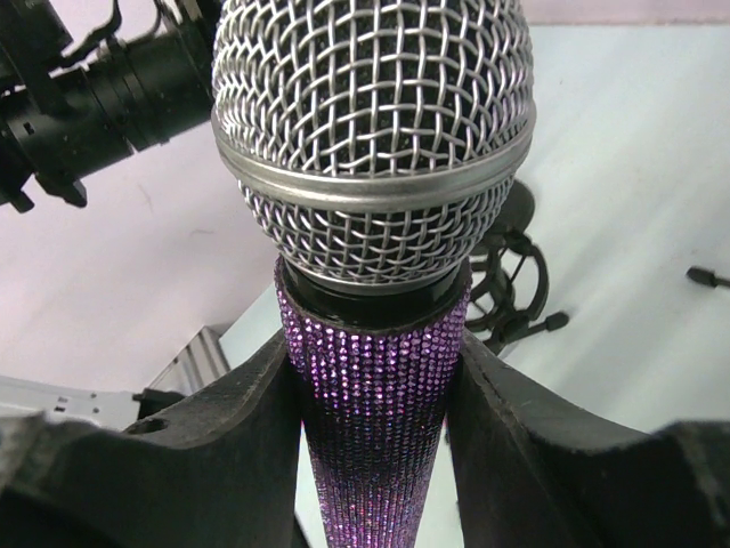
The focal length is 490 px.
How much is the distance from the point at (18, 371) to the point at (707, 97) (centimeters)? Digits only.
94.4
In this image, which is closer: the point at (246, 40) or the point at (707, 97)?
point at (246, 40)
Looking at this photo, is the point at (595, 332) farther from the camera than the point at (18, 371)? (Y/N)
N
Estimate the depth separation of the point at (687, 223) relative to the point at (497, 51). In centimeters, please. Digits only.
36.1
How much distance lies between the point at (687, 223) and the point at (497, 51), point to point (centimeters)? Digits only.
45.1
